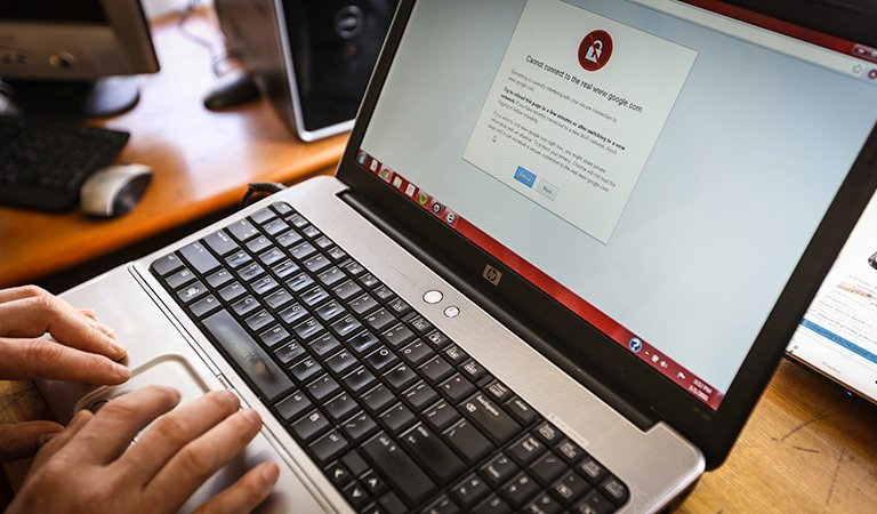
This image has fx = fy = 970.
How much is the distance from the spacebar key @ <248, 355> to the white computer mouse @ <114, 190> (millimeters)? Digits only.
323

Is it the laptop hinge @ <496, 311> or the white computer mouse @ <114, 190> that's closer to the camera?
laptop hinge

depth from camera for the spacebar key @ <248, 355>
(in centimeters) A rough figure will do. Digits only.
73

